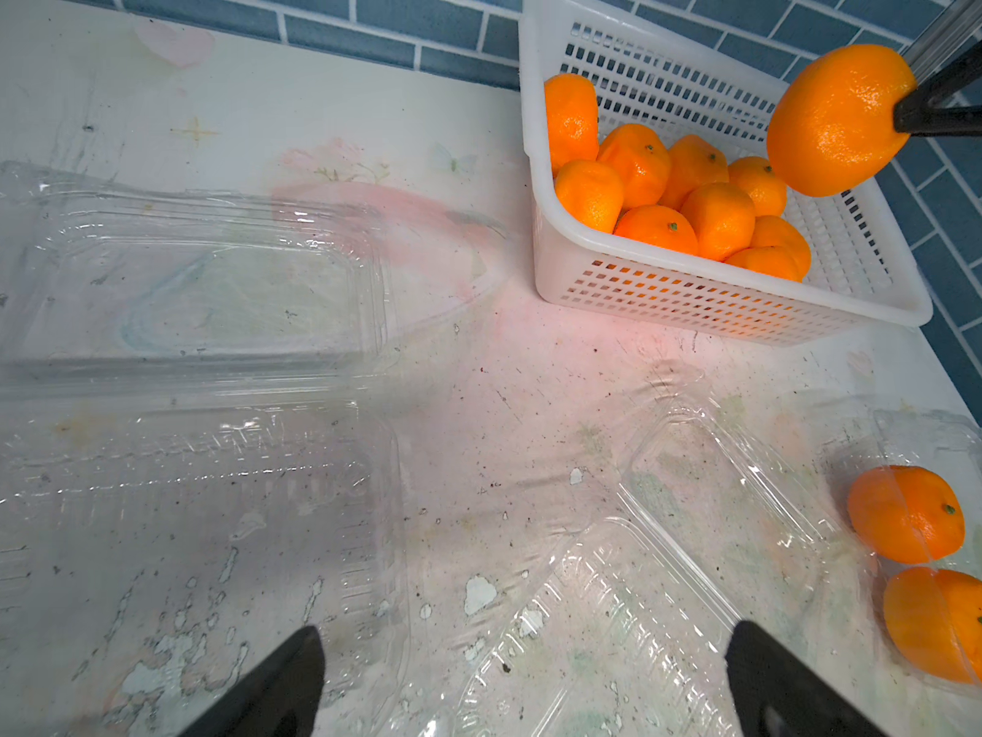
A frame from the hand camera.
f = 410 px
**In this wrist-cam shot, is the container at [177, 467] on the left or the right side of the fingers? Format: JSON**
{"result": "left"}

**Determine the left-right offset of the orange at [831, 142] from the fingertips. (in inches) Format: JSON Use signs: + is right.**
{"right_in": 7.0}

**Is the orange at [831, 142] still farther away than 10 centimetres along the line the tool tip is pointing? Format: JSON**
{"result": true}

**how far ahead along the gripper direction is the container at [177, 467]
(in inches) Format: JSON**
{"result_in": 4.8}

